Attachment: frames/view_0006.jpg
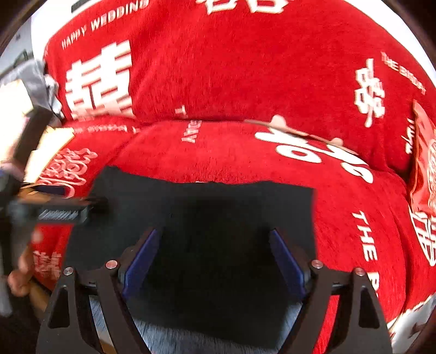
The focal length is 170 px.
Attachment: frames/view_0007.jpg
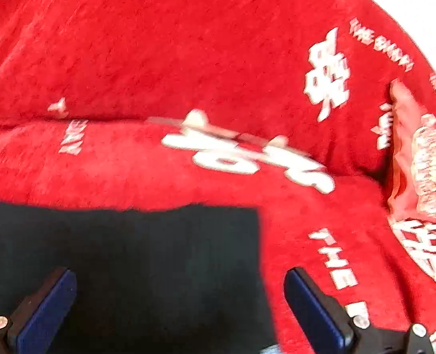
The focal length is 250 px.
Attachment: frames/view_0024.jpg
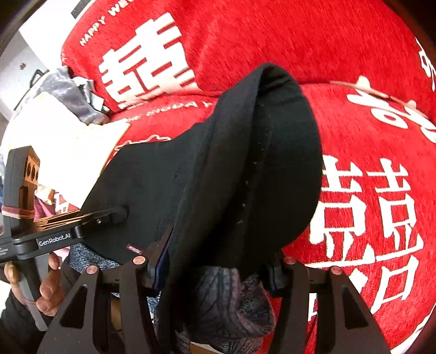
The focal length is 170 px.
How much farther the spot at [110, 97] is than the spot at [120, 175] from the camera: twenty-eight centimetres.
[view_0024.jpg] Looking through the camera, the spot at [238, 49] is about twenty-eight centimetres away.
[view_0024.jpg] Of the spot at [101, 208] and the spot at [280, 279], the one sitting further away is the spot at [101, 208].
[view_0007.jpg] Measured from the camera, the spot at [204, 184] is thirty-six centimetres away.
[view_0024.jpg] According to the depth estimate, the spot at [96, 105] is fifty centimetres from the camera.
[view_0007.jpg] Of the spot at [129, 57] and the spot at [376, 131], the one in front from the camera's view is the spot at [129, 57].
